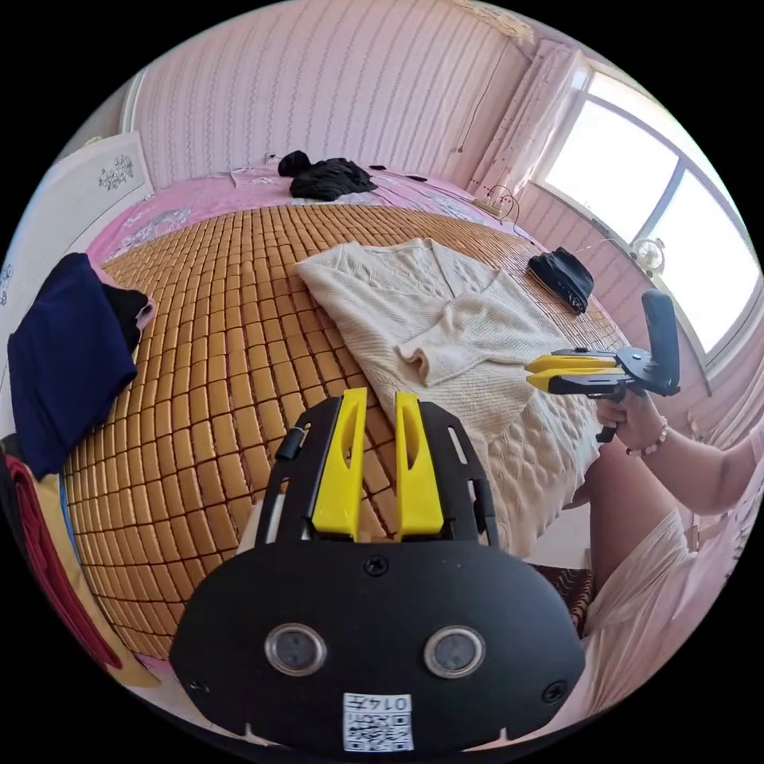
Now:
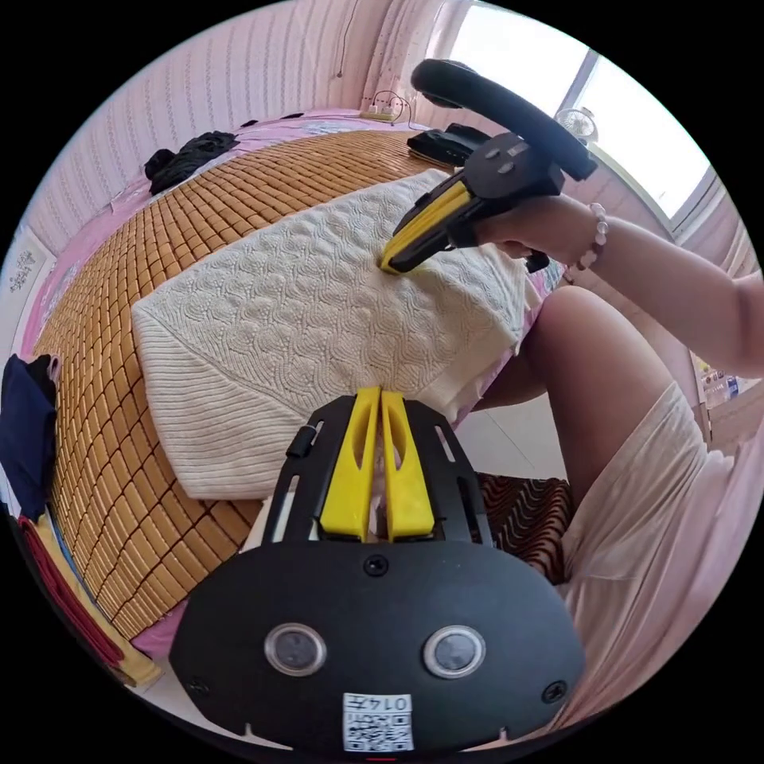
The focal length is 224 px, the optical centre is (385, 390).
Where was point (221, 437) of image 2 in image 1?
hidden
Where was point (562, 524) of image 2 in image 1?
[589, 599]
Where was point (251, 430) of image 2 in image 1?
hidden
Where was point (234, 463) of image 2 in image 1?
hidden
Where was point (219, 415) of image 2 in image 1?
hidden
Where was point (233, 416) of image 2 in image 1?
hidden
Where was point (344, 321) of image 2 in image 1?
[524, 443]
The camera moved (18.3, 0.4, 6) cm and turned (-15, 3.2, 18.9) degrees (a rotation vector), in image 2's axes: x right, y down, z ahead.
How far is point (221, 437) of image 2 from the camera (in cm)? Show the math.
In image 1: hidden, so can't triangulate
Depth by eye ≈ 13.3 cm
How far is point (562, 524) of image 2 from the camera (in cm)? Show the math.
In image 1: (589, 599)
Lens distortion: too large to triangulate
Depth by eye ≈ 17.1 cm
